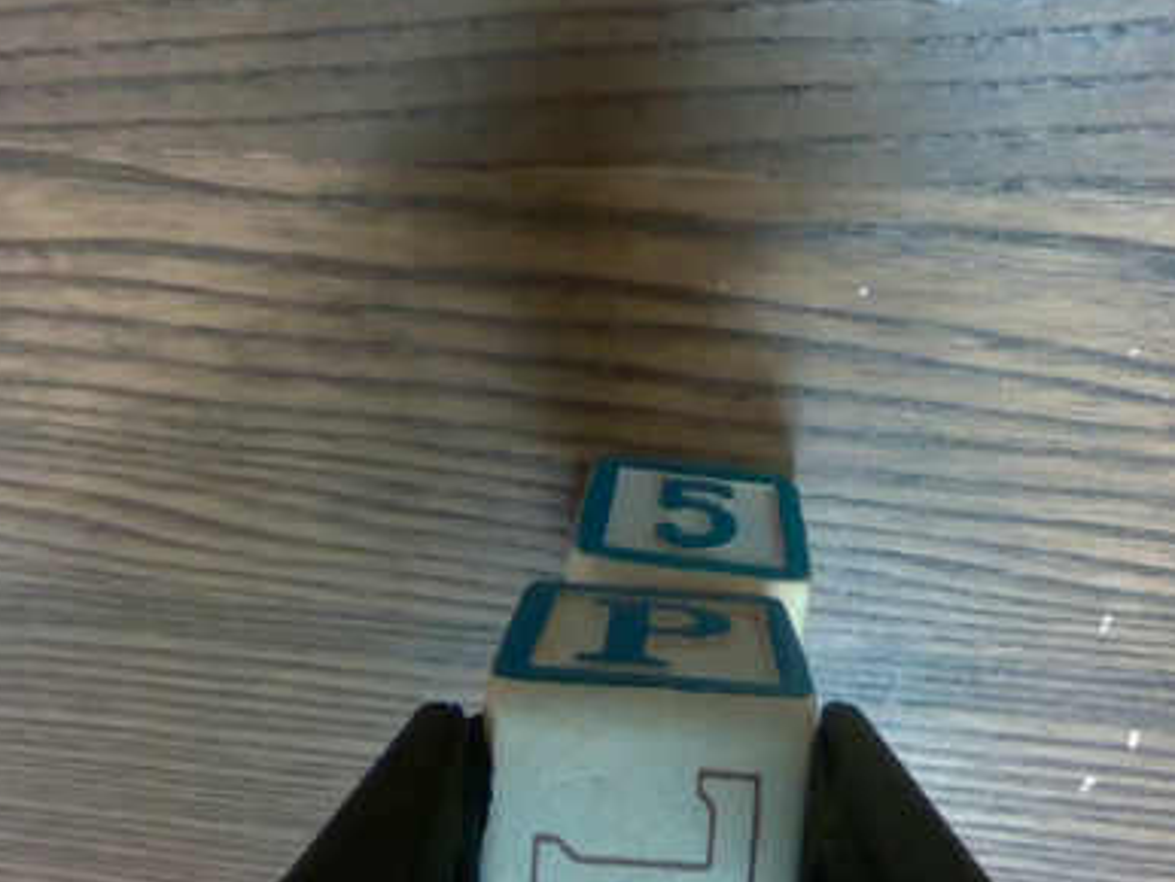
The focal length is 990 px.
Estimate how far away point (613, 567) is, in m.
0.118
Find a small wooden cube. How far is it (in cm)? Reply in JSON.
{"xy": [686, 524], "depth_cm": 12.7}
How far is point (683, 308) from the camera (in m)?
0.138
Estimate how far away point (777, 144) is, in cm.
12.9
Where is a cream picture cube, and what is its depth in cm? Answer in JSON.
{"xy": [652, 707], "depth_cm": 8.7}
